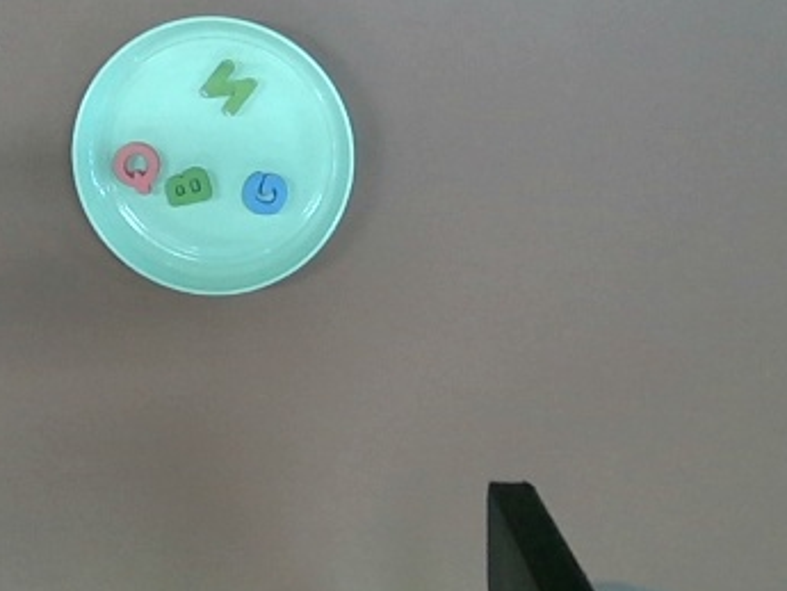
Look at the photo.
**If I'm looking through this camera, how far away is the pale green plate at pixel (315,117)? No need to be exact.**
Close to 0.63 m.

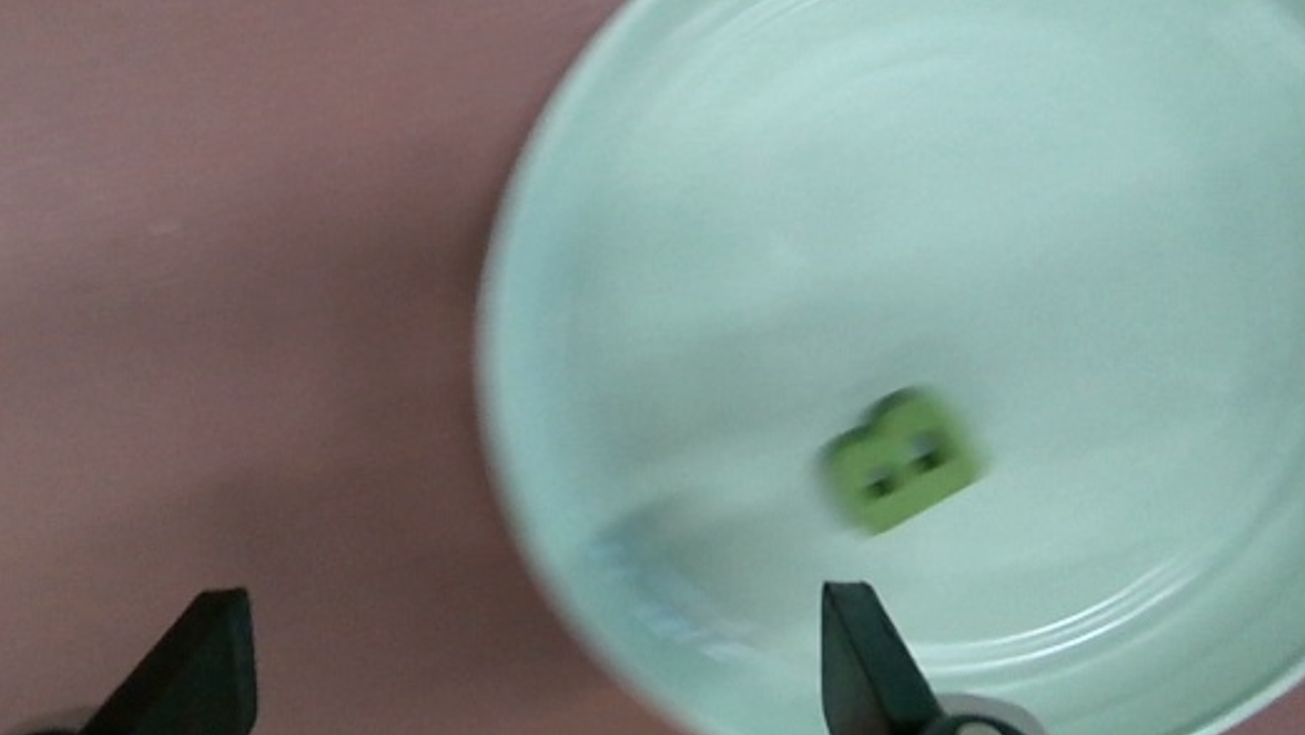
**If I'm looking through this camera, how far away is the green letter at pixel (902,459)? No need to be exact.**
Close to 0.21 m.

